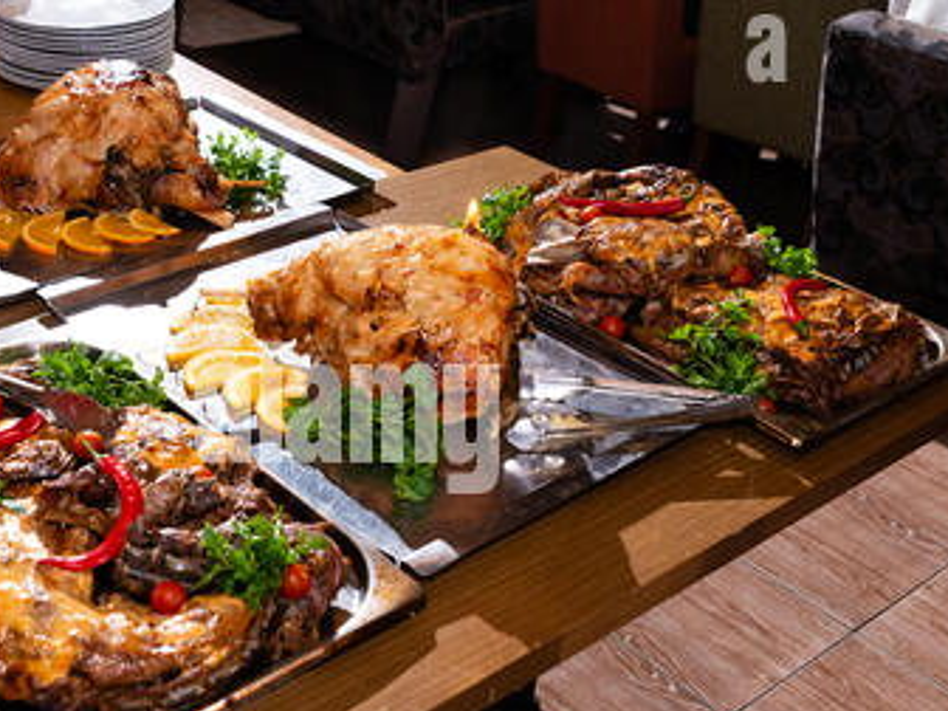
width across the serving tongs at (588, 424)	0.05 m
the serving tongs at (588, 424) z distance from camera	1.78 m
the serving tongs at (588, 424) long side	0.25 m
